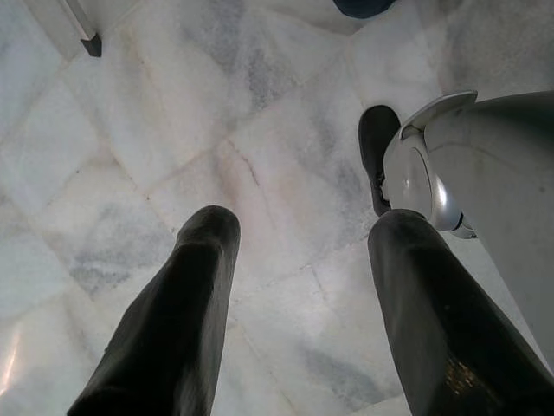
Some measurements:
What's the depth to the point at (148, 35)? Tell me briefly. 0.581 metres from the camera.
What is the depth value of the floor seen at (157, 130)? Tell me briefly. Depth: 0.619 metres.
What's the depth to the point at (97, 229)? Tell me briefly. Depth: 0.678 metres.
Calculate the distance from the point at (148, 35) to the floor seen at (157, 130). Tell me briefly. Roughly 0.157 metres.
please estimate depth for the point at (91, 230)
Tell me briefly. The point at (91, 230) sits about 0.680 metres away.
